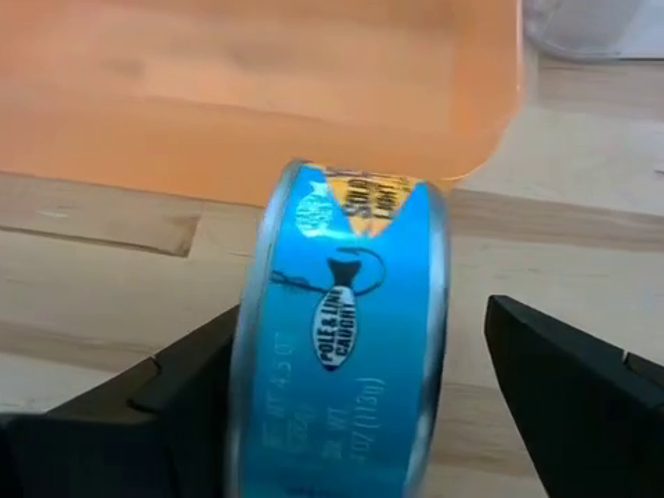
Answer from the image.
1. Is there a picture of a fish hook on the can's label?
Yes, the label shows a fish hook.
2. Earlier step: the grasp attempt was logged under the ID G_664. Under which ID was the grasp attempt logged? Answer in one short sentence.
The grasp attempt was logged under G_664.
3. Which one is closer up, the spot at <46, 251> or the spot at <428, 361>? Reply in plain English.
The nearer one is the spot at <428, 361>.
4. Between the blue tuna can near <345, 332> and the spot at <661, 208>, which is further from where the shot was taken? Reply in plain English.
The spot at <661, 208>.
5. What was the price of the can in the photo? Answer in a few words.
Can't tell from the photo.
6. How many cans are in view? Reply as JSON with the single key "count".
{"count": 1}
